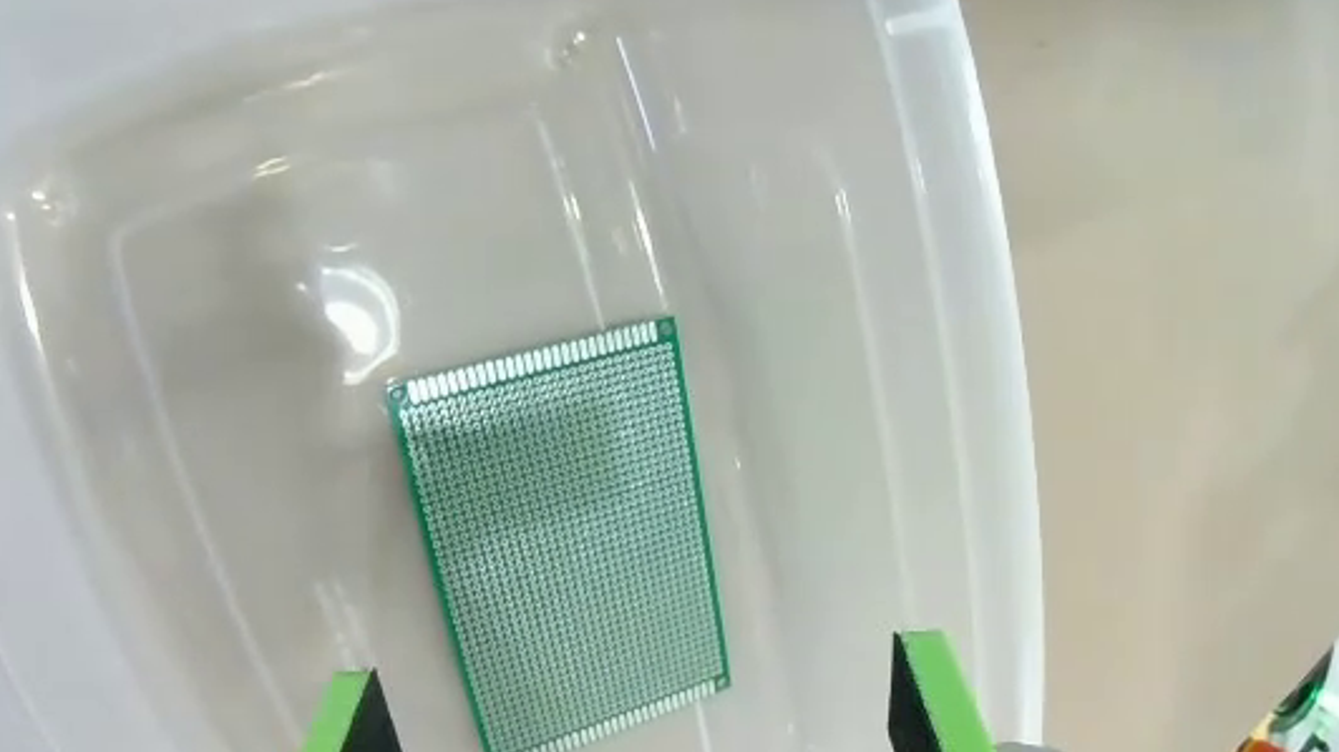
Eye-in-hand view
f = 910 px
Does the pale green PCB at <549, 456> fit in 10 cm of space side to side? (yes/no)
yes
